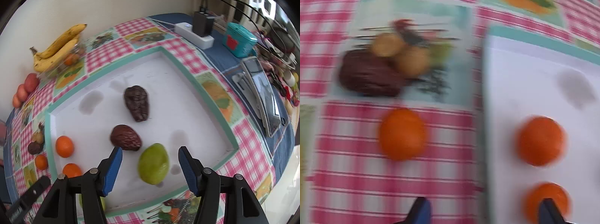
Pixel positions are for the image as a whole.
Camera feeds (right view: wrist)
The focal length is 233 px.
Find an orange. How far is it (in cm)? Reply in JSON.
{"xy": [402, 134], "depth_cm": 13.6}
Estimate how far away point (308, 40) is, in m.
0.152
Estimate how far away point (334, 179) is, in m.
0.138
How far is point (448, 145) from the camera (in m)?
0.174
